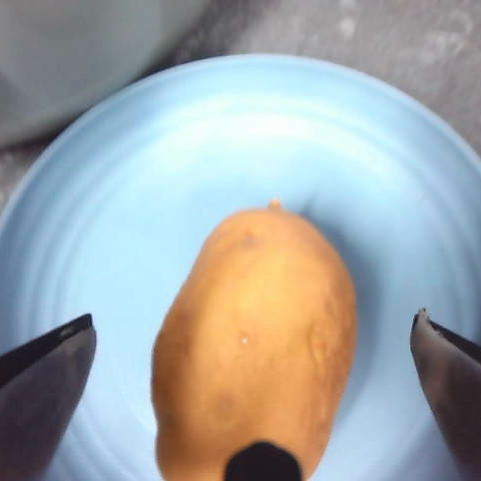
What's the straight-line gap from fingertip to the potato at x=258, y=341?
1.1 cm
